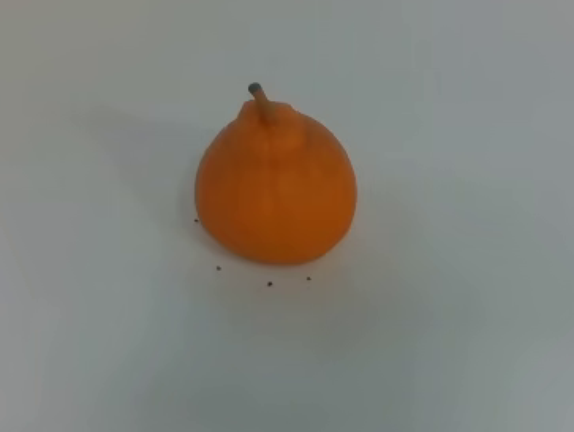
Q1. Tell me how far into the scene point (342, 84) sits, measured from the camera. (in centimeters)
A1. 62.7 centimeters

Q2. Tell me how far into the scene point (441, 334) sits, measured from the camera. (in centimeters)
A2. 48.4 centimeters

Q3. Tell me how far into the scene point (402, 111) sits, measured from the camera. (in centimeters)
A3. 61.1 centimeters

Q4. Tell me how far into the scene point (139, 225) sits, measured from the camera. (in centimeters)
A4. 52.7 centimeters

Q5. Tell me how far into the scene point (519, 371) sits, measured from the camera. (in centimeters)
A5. 47.1 centimeters

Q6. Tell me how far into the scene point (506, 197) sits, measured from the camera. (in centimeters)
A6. 56.1 centimeters

